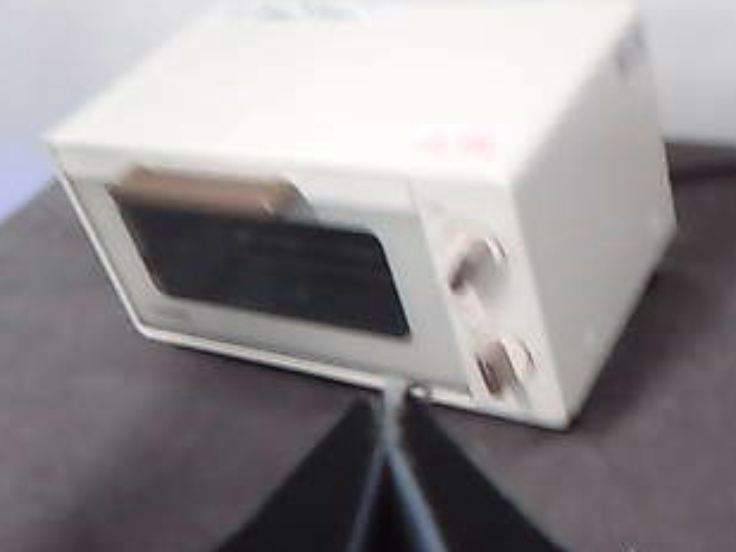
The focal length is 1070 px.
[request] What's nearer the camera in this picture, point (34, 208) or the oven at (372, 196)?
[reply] the oven at (372, 196)
